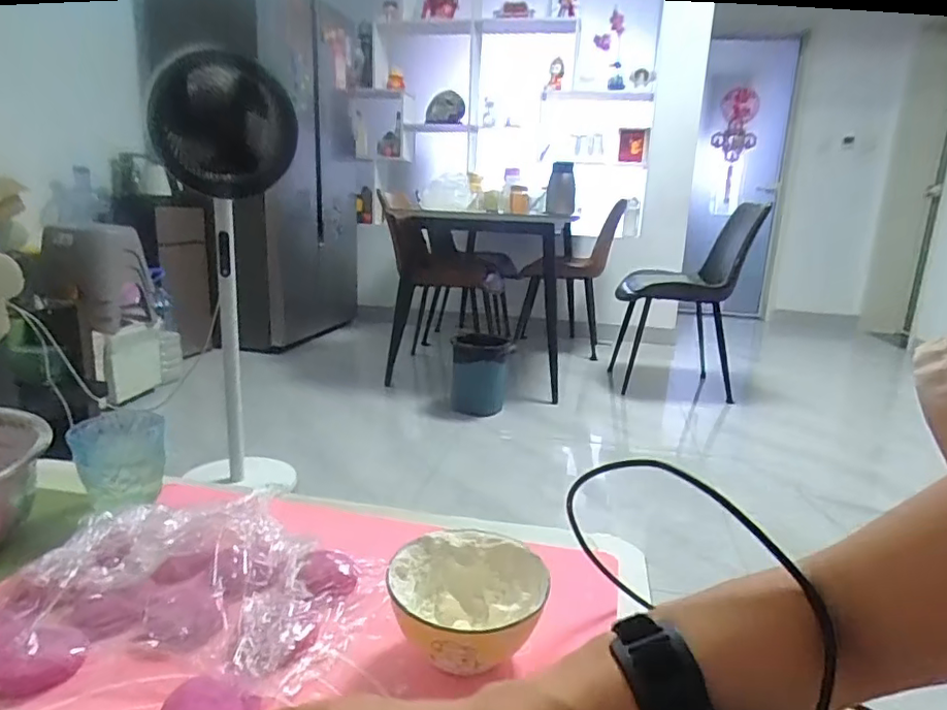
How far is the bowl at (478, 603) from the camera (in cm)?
42.8
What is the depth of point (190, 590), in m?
0.474
